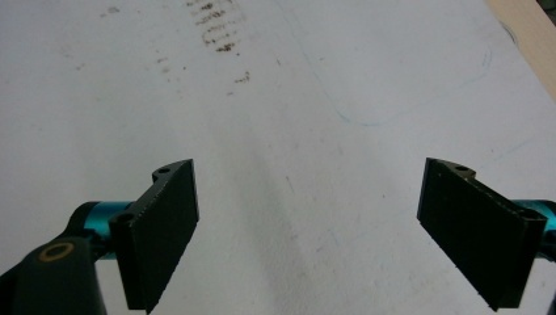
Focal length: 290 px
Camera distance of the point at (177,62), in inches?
9.5 inches
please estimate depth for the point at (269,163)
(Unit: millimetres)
228 millimetres
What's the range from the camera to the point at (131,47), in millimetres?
240 millimetres
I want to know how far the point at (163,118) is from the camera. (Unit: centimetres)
22.8 centimetres
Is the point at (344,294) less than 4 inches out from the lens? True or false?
False
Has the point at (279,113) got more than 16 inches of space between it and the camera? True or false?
False
